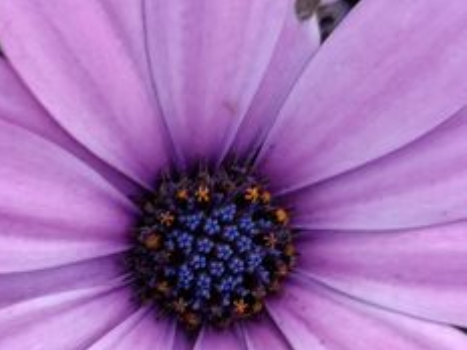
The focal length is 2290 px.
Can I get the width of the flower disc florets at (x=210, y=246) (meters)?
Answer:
0.014 meters
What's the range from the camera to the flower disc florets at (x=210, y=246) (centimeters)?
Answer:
20.7 centimeters
